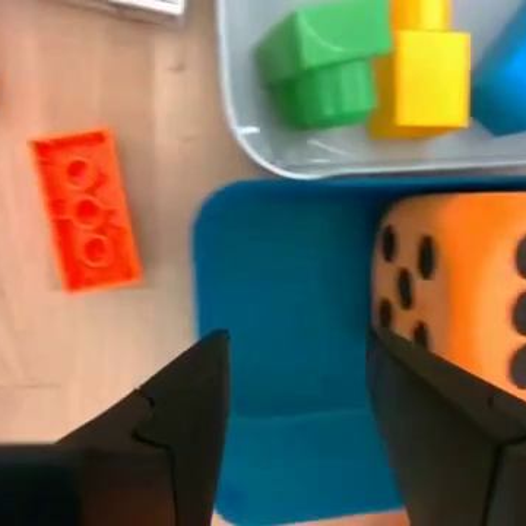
Q: From the viewpoint of someone standing in front of the camera but facing toward the lens, on which side, left or right, does the green brick seen at x=322, y=59 sit relative to the orange die seen at x=519, y=298?
A: Right
Q: In a photo editor, should I drag the orange die seen at x=519, y=298 right or left to bring it horizontally closer to the green brick seen at x=322, y=59?
A: Left
